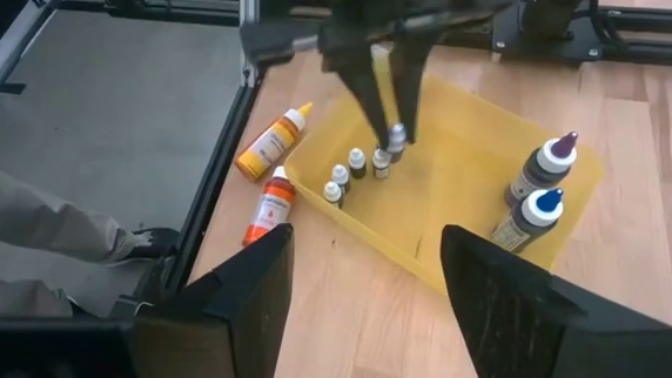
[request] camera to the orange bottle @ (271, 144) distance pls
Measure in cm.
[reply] 43.8 cm
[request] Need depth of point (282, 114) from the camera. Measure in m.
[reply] 0.491 m
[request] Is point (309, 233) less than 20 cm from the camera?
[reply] No
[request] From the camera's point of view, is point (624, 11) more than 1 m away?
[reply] No
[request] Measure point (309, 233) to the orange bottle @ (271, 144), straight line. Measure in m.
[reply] 0.111 m
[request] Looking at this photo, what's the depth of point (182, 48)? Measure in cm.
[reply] 177.7 cm
